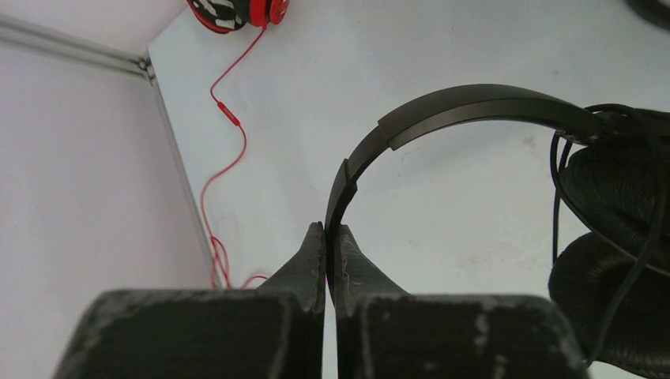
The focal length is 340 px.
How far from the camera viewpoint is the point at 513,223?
1.194ft

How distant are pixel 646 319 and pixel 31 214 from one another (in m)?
0.626

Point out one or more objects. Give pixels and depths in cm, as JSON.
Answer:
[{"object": "black headphones", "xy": [475, 101], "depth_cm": 10.7}]

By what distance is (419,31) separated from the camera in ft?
1.307

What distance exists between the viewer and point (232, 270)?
559mm

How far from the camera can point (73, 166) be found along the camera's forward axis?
0.517 meters

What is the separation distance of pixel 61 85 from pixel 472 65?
62.2 cm

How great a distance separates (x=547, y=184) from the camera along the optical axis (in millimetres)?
347

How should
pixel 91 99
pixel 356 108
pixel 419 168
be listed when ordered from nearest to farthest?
pixel 419 168
pixel 356 108
pixel 91 99

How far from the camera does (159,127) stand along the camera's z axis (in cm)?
67.4

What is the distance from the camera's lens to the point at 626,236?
0.129 m

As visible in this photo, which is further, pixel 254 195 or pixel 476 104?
pixel 254 195

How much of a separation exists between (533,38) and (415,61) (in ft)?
0.401

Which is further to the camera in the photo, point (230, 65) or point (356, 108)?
point (230, 65)

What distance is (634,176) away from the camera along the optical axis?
11.7 centimetres

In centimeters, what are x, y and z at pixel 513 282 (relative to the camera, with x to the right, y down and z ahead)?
(19.1, 10.0, 36.7)

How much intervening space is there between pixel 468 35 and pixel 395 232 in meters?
0.241

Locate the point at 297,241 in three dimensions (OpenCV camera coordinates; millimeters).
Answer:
(-58, 74, 495)
